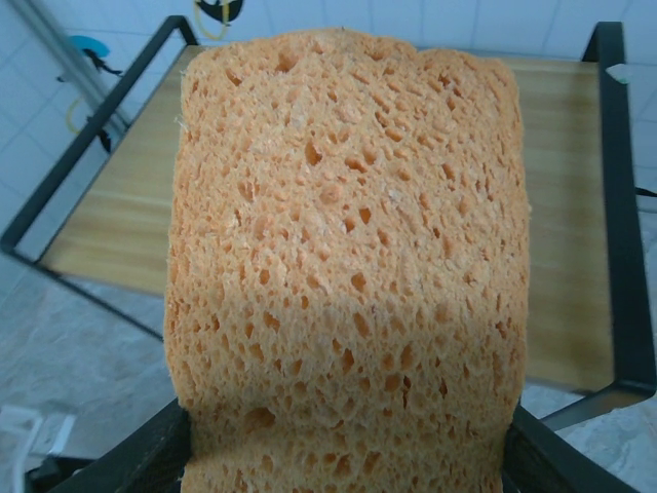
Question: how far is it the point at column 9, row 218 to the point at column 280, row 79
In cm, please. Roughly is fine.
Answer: 82 cm.

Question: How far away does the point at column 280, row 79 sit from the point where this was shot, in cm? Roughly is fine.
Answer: 7 cm.

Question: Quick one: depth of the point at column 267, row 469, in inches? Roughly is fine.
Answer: 3 in.

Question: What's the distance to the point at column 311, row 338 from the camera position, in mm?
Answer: 66 mm.

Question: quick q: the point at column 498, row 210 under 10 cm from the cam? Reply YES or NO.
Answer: YES.

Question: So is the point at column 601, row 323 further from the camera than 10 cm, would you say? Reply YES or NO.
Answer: YES.

